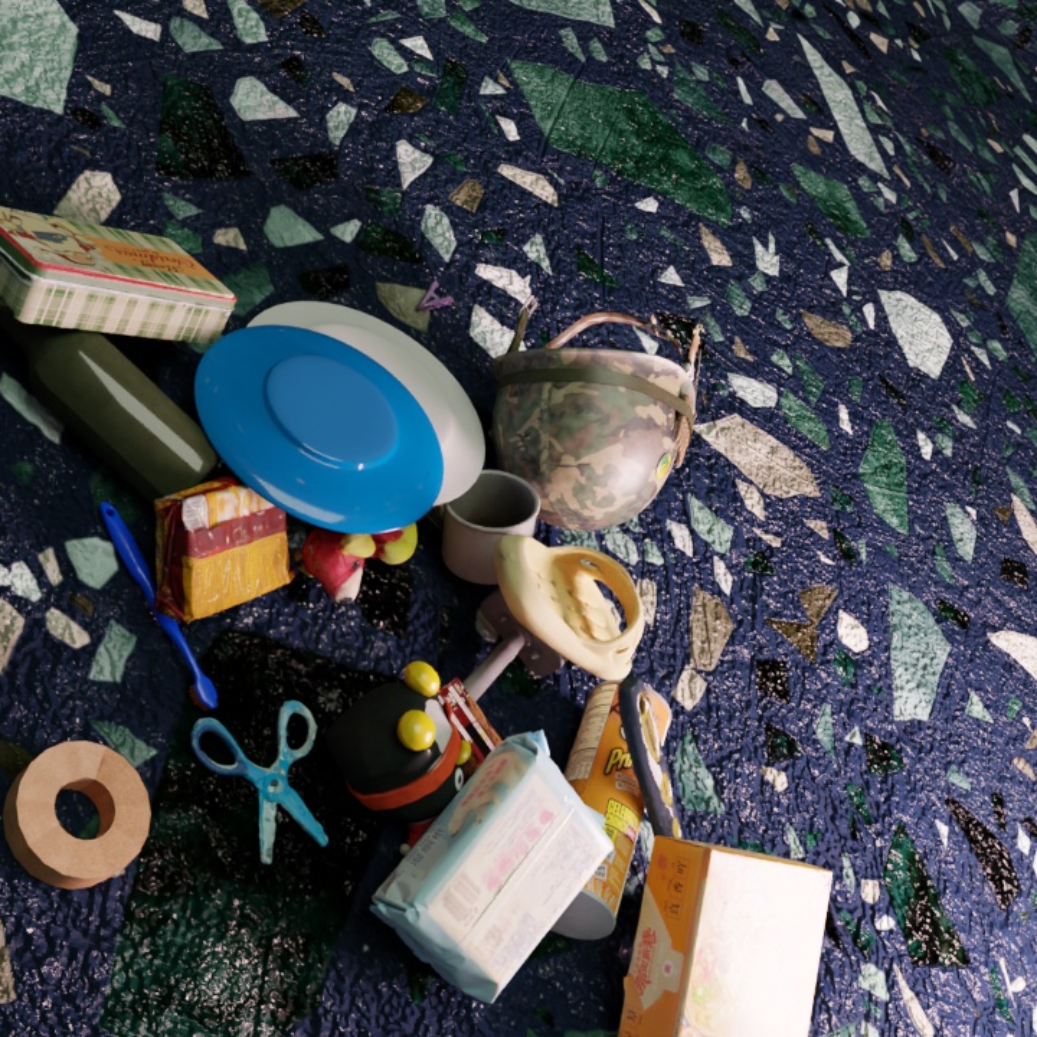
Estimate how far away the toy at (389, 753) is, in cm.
101.4
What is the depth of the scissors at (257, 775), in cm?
98.7
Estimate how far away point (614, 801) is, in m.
1.073
